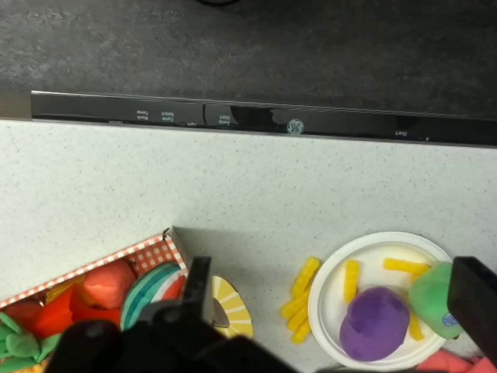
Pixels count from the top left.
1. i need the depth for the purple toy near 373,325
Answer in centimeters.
45.8
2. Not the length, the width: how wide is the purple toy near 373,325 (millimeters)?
63
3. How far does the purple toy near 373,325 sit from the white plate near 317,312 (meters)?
0.068
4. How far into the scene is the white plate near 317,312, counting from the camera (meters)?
0.503
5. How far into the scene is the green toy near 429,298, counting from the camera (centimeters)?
45.7
